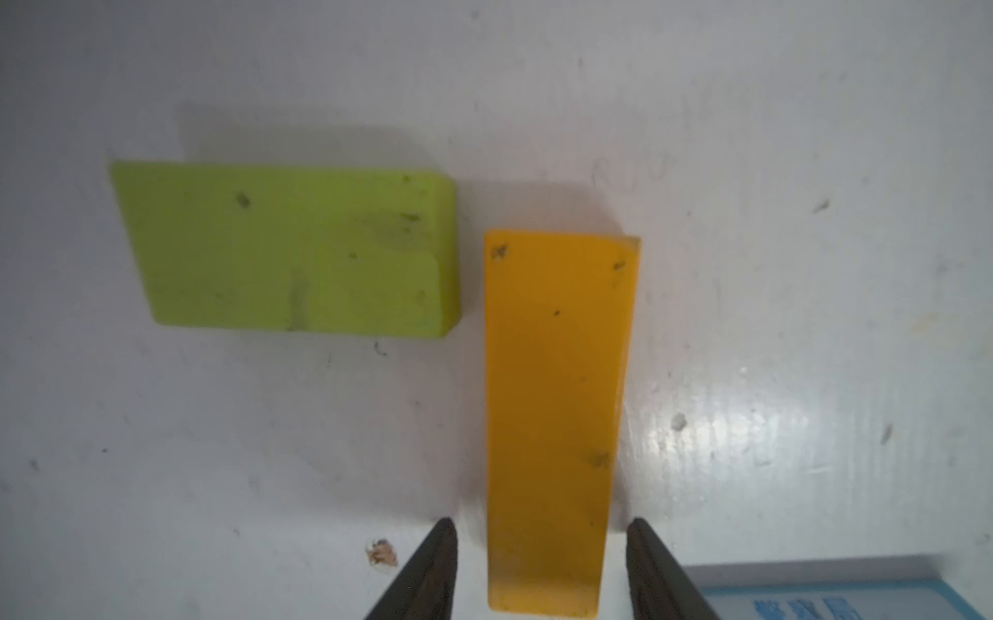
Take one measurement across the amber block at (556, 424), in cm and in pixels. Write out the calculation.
True size ≈ 2.7 cm
Endpoints: (487, 421), (618, 428)
Size in the image = √((618 − 487)² + (428 − 421)²) = 131 px
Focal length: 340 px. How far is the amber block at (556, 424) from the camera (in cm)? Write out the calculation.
Distance = focal length × true size / size in the image = 340 × 2.7 / 131 = 7.0 cm
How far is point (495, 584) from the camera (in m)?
0.086
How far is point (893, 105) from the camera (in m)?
0.065
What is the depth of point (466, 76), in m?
0.067
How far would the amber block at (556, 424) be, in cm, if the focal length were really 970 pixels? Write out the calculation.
Distance = focal length × true size / size in the image = 970 × 2.7 / 131 = 20.0 cm
